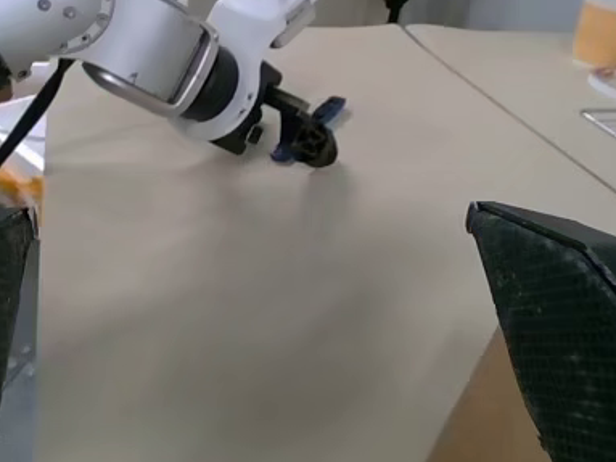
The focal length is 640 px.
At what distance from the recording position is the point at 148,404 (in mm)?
271

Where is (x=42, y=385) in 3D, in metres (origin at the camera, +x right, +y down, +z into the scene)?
(-0.115, 0.067, 0.270)

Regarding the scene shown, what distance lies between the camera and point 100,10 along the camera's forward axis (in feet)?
0.942

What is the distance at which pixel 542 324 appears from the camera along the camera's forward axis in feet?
0.291

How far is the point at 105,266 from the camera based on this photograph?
337mm

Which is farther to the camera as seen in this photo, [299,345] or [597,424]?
[299,345]

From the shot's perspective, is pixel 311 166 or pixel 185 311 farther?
pixel 311 166

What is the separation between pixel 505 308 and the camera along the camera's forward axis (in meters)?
0.100

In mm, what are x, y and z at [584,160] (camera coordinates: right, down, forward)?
(217, -58, 529)

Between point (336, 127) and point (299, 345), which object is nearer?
point (299, 345)

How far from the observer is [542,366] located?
0.089 metres

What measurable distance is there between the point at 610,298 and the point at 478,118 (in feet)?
1.707

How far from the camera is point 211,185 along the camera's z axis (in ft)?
1.365

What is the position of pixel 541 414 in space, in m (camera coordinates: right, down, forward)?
(0.030, 0.024, 0.090)

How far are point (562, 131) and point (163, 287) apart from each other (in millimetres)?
399

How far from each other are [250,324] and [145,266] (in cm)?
6.9

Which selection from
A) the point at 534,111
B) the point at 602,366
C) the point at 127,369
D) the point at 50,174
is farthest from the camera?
the point at 534,111

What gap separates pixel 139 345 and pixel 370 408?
0.109 meters

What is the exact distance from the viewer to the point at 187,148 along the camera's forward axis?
0.448m

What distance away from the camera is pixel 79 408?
0.264 meters

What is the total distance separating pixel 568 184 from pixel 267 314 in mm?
277

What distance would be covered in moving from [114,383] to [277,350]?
0.077m

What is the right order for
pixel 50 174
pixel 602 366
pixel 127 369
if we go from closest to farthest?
pixel 602 366 < pixel 127 369 < pixel 50 174
